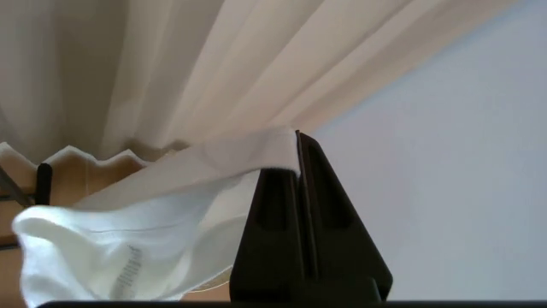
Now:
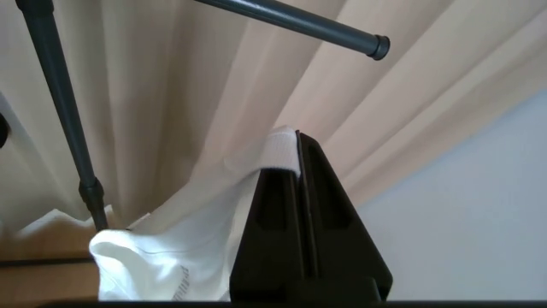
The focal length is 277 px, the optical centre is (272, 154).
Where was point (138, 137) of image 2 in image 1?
[28, 49]
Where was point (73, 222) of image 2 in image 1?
out of view
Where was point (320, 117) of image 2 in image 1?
[260, 39]
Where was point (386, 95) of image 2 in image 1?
[332, 18]
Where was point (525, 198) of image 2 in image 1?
[445, 133]
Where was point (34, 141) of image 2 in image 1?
out of view
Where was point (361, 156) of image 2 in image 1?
[303, 88]
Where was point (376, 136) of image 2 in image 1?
[319, 66]
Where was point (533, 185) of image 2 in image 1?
[454, 121]
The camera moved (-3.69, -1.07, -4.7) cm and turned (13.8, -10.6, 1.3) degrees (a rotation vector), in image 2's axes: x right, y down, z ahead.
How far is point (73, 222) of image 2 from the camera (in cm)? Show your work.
In image 1: out of view, so can't triangulate
Estimated depth ≈ 108.2 cm
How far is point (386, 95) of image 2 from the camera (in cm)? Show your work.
In image 1: (332, 18)
Lens distortion: small
Corrected for the turn = (332, 18) rotated by (-13.8, 10.6, -1.3) degrees = (379, 87)
Parallax in y = 87 − 95 = -8 px, too small to triangulate
Estimated depth ≈ 65.9 cm
